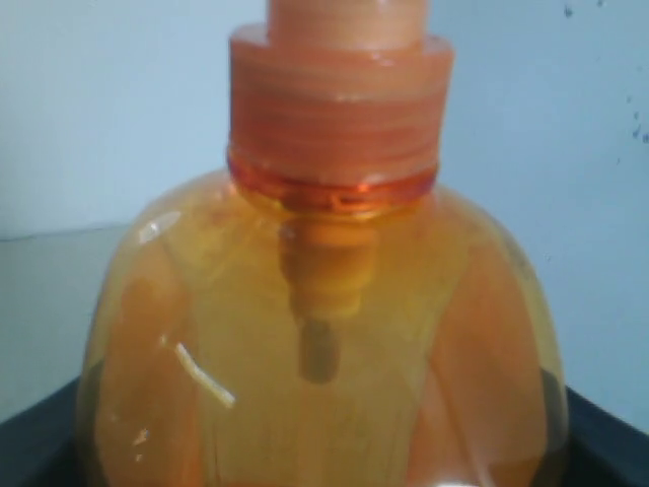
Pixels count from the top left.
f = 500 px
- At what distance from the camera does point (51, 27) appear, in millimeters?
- 557 mm
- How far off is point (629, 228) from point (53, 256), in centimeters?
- 65.2 cm
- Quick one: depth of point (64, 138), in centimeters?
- 62.1 cm
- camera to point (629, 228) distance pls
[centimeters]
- 44.9 cm
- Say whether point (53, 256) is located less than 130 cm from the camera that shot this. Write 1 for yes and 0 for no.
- 1
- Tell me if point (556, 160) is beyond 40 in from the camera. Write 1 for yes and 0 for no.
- 0
